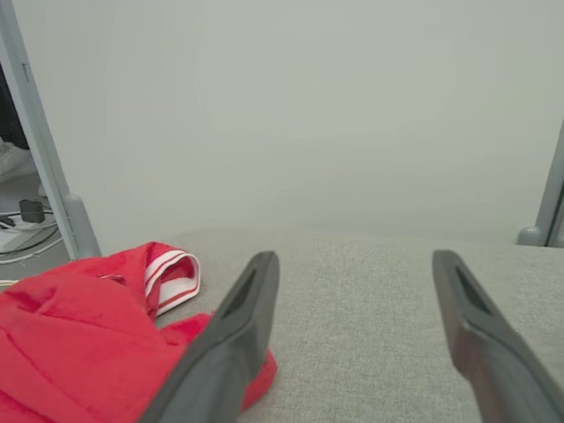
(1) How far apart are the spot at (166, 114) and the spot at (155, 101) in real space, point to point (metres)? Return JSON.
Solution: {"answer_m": 0.030}
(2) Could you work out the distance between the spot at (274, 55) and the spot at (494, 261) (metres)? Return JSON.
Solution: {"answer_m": 0.513}
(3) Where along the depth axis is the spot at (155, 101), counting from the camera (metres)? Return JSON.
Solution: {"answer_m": 0.809}
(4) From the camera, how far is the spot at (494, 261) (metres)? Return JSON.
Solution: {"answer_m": 0.361}
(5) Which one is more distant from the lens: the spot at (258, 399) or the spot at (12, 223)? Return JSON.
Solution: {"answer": "spot at (12, 223)"}
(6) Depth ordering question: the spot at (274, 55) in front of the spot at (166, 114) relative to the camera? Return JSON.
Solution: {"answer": true}
